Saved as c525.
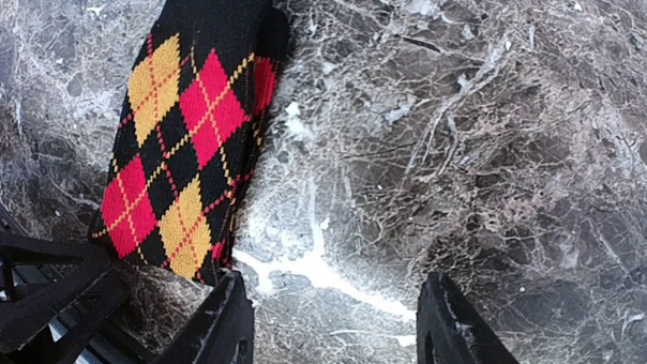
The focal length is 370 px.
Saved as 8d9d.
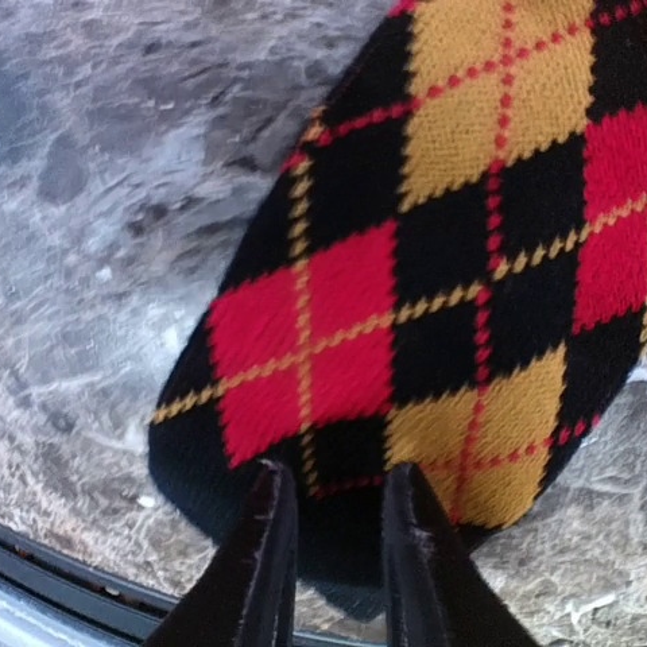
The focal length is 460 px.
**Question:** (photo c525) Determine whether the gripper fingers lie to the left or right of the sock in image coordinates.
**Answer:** right

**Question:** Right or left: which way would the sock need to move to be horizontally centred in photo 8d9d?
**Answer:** left

